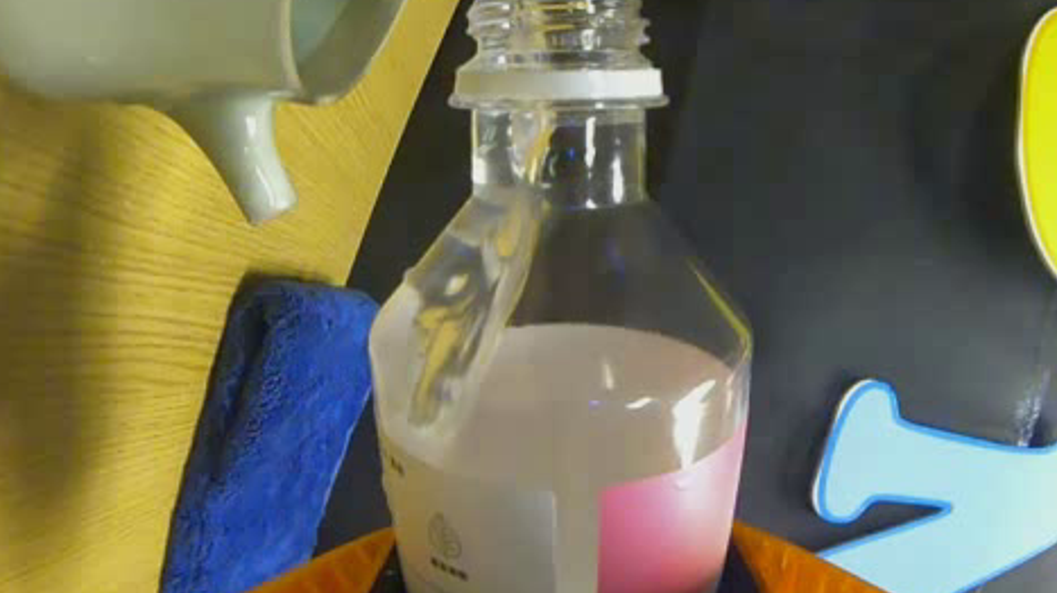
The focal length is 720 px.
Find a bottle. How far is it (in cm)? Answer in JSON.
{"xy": [557, 333], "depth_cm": 9.1}
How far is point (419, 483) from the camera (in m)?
0.093
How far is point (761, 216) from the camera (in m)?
0.484
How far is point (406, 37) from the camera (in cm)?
42.3
